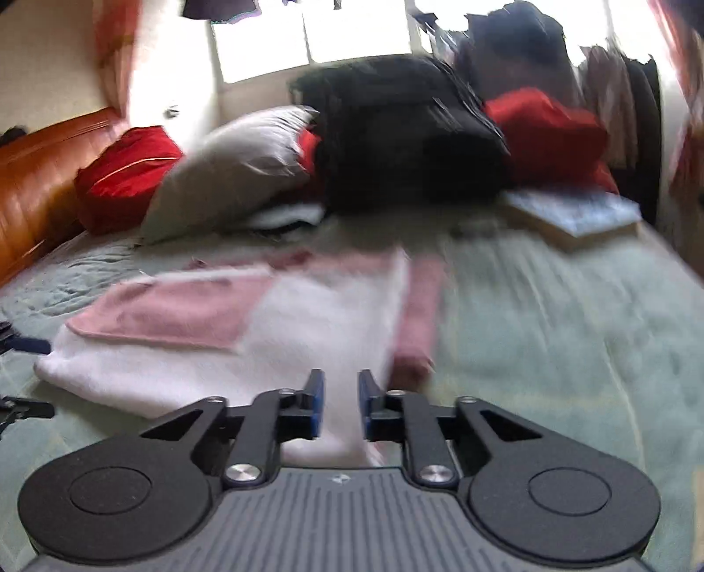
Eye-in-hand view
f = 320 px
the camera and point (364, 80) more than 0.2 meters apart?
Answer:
yes
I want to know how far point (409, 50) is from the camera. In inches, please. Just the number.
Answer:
71.3
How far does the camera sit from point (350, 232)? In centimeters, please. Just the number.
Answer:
50.5
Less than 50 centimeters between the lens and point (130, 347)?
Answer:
yes
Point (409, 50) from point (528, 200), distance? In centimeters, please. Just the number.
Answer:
210.8
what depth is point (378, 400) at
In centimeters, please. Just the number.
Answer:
9.9
